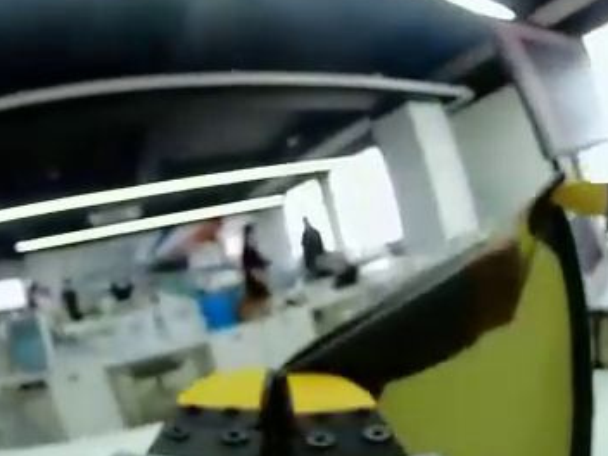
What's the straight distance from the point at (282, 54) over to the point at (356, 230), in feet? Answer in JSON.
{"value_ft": 14.5}
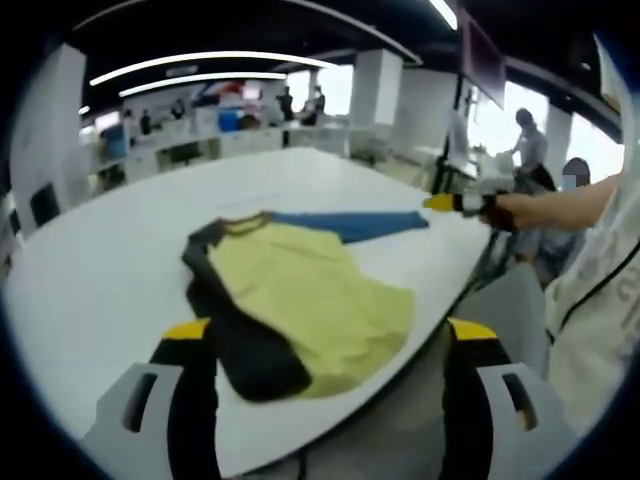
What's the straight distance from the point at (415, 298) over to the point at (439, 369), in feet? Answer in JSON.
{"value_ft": 0.5}
